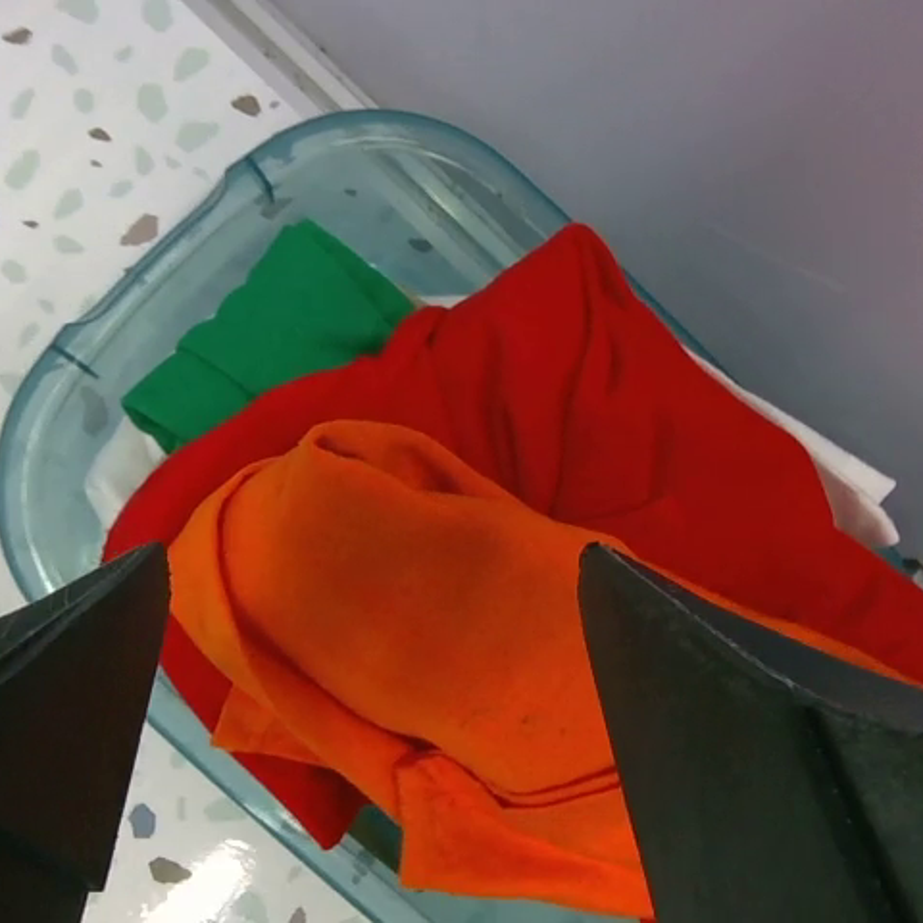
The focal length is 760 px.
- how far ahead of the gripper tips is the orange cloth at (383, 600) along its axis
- 1.9 centimetres
